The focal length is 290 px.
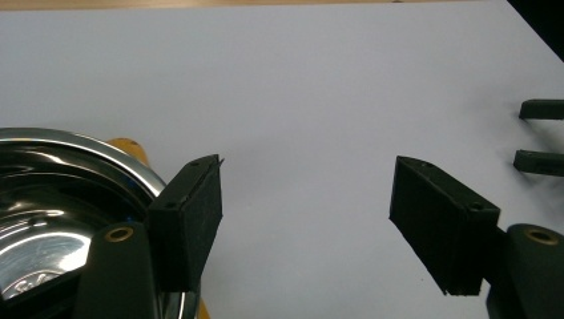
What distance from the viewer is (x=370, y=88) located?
0.930 ft

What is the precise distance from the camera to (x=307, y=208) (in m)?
0.206

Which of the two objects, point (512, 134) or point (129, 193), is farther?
point (512, 134)

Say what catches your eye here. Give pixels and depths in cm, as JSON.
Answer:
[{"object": "shiny steel bowl", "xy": [60, 200], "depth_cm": 14.4}]

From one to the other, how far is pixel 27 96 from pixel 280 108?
0.548ft

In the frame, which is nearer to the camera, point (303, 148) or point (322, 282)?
point (322, 282)

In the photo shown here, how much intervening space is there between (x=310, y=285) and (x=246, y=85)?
15.7cm

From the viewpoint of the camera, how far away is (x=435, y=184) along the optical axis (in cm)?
8.0

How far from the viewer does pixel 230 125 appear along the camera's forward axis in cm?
21.4

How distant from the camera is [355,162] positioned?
0.237 meters

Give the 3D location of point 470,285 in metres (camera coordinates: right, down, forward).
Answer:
(0.048, 0.032, 0.073)

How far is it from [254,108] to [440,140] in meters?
0.189

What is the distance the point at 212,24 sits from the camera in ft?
0.828

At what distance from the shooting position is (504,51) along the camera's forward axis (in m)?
0.415

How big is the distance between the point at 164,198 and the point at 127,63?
7.07 inches

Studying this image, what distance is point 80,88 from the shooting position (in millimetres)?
190

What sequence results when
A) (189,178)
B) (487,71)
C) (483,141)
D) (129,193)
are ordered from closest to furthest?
(189,178) → (129,193) → (483,141) → (487,71)

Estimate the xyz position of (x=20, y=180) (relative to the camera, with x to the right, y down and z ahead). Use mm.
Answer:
(-120, 9, 131)
